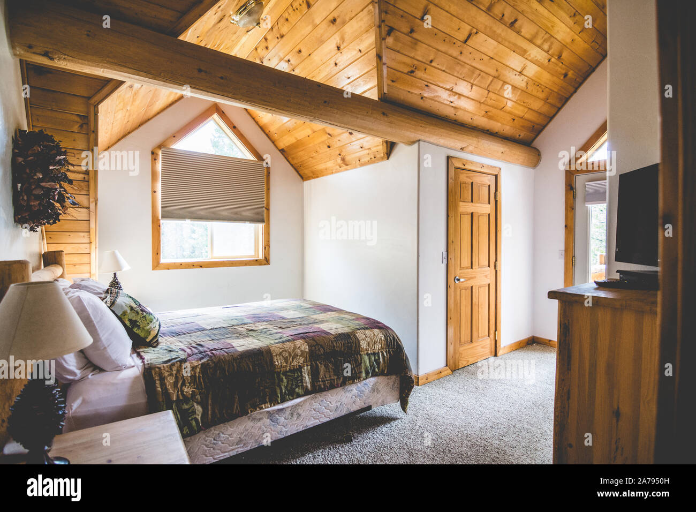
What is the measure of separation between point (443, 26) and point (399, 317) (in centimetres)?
272

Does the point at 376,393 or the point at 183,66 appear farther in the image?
the point at 376,393

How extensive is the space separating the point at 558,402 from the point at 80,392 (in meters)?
2.19

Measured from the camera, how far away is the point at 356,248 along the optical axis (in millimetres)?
4145

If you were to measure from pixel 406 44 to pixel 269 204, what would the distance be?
2765 millimetres

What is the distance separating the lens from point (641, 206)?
1.46 metres

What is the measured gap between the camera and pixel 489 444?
2271 millimetres

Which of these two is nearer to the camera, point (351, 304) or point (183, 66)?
point (183, 66)

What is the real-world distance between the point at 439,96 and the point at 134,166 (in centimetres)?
347

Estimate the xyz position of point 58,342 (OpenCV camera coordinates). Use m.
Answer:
(-0.80, 0.24, 0.92)

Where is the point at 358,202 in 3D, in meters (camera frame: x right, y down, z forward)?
(0.13, -0.65, 4.09)

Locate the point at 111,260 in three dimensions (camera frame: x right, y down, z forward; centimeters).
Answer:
(-235, 5, 333)

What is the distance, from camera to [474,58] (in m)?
3.22

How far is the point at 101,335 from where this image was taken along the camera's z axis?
1676mm

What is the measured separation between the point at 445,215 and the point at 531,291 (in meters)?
2.02

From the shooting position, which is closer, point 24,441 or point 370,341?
point 24,441

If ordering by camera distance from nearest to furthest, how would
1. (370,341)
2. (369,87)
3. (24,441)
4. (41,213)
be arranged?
1. (24,441)
2. (41,213)
3. (370,341)
4. (369,87)

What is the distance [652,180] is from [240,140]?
4382 mm

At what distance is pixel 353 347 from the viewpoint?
241 cm

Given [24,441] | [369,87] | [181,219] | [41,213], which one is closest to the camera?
[24,441]

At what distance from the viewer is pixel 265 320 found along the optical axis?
2.77 meters

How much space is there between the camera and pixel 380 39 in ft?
8.98

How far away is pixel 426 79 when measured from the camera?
10.3 feet
